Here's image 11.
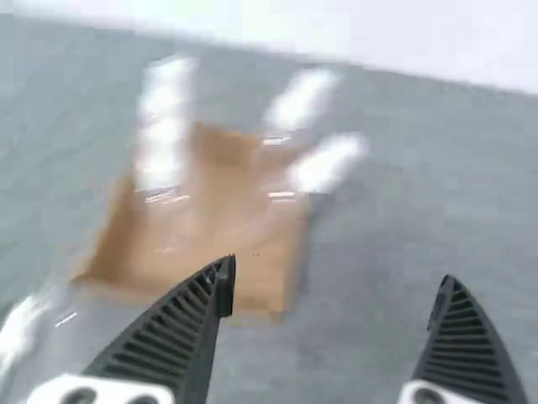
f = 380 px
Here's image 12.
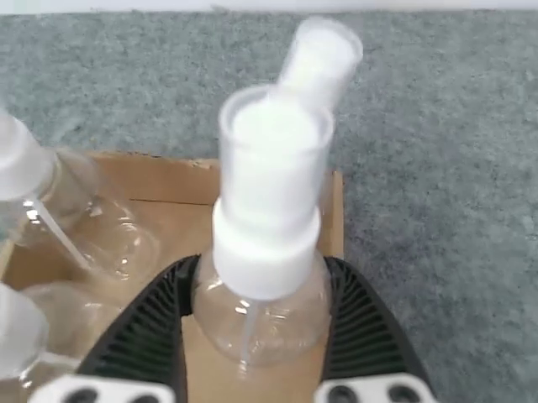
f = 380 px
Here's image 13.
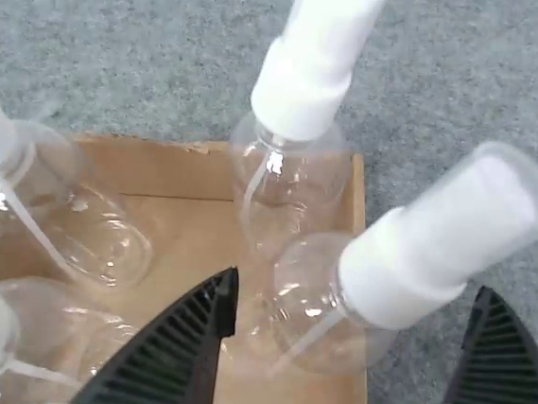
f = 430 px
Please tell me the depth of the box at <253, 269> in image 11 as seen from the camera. 14.7 inches, roughly.
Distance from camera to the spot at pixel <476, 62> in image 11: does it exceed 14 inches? yes
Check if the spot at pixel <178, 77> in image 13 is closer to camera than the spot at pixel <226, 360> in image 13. no
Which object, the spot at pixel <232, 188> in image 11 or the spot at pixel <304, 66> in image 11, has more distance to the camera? I'd go with the spot at pixel <304, 66> in image 11.
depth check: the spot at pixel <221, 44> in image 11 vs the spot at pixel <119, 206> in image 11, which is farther It's the spot at pixel <221, 44> in image 11.
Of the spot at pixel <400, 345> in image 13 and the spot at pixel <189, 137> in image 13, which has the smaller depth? Should be the spot at pixel <400, 345> in image 13.
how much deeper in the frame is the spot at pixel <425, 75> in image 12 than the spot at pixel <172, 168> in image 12 That's about 3.2 inches.
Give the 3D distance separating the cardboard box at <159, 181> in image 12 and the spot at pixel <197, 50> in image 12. 6.2 inches or so.
